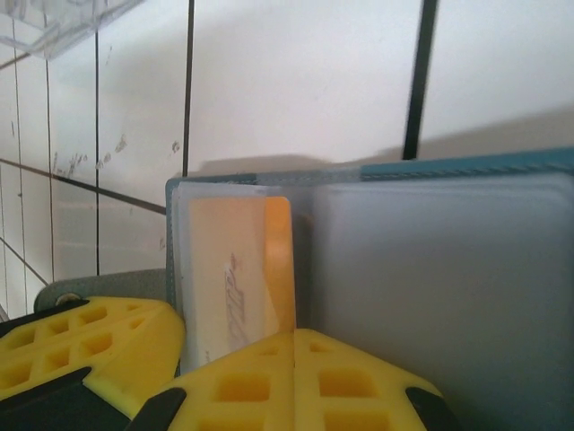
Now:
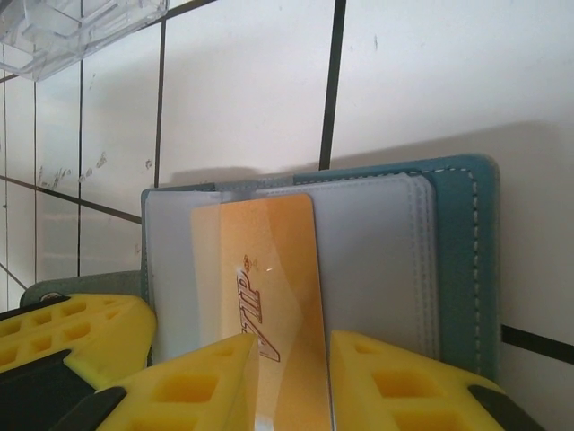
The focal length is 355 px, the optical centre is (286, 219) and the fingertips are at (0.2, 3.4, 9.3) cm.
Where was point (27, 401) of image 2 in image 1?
[46, 426]
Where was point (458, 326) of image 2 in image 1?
out of view
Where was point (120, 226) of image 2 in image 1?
[143, 216]
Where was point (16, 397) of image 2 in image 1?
[33, 421]
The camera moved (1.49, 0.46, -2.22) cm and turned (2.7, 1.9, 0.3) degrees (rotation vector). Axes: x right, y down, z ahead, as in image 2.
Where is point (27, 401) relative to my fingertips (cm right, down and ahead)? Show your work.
Same point in image 1: (46, 426)
Lens distortion: small
Without the rotation = (46, 426) rotated by (-2.7, -1.9, -0.3) degrees = (22, 456)
Disparity in y = 456 - 401 = 55 px
Pixels from centre = 456 - 219 = 237 px
Depth = (focal length · move down - pixels from centre · move ahead) / disparity = (355 · 0.46 - 237 · (-2.22)) / 55 = (163.3 - (-526.14)) / 55 = 689.44 / 55 = 12.5 cm
Right of the camera = (x - centre x) · depth / focal length = (27 - 286) · 12.5 / 355 = -9.1 cm
Down from the camera = (y - centre y) · depth / focal length = (401 - 219) · 12.5 / 355 = 6.4 cm
Offset = (right, down, depth) - fingertips = (-9.1, 6.4, 12.5) - (0.2, 3.4, 9.3) = (-9.3, 3.0, 3.2) cm
Would closing now pinch that exact spot? no
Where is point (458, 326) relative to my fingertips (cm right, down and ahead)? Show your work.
Same point in image 1: out of view, so can't triangulate
Estimated depth ≈ 7.6 cm
Right of the camera = (x - centre x) · depth / focal length = (458 - 286) · 7.6 / 355 = 3.7 cm
Down from the camera = (y - centre y) · depth / focal length = (326 - 219) · 7.6 / 355 = 2.3 cm
Offset = (right, down, depth) - fingertips = (3.7, 2.3, 7.6) - (0.2, 3.4, 9.3) = (3.5, -1.1, -1.7) cm
Would closing now pinch that exact spot? maybe
